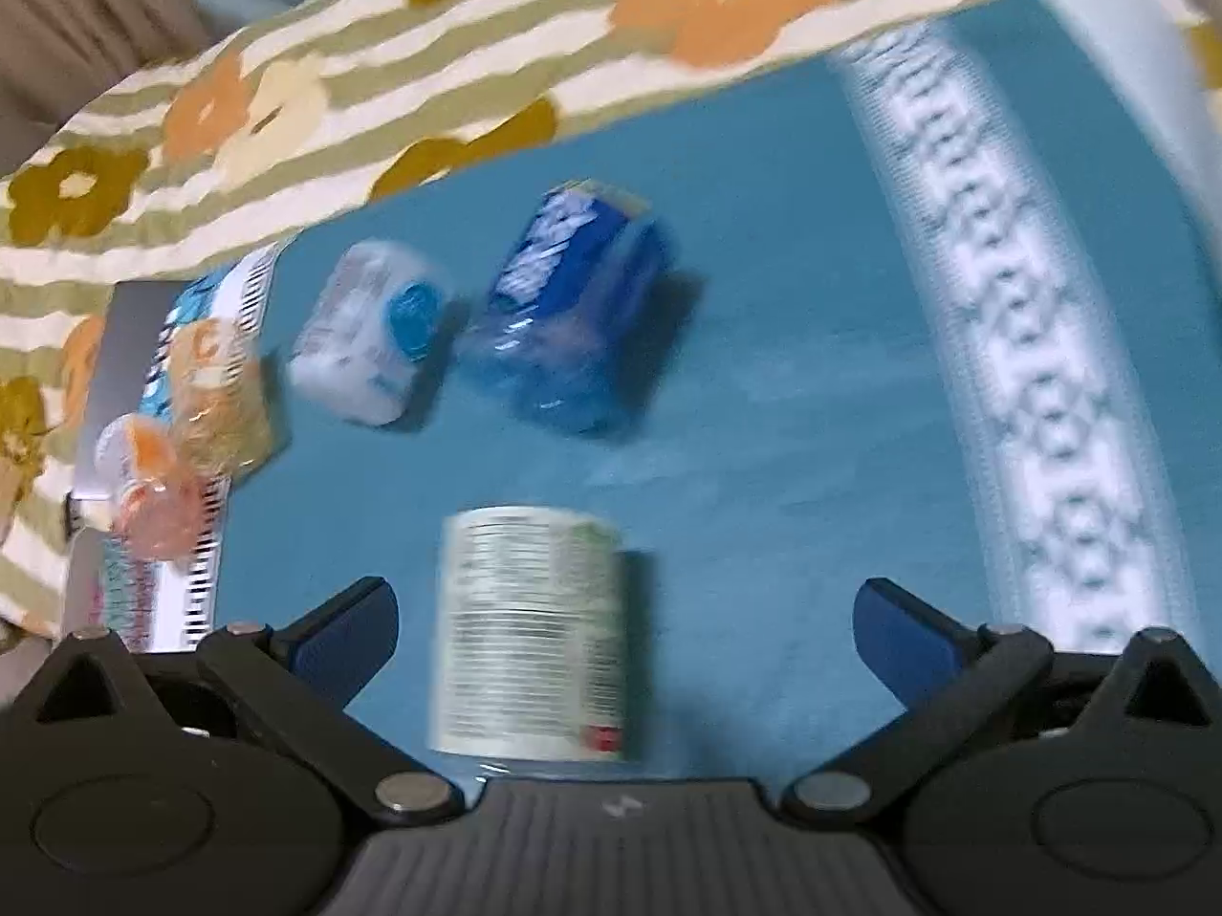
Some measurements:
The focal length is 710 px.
the cup width across: 0.06 m
the cup depth estimate: 0.21 m
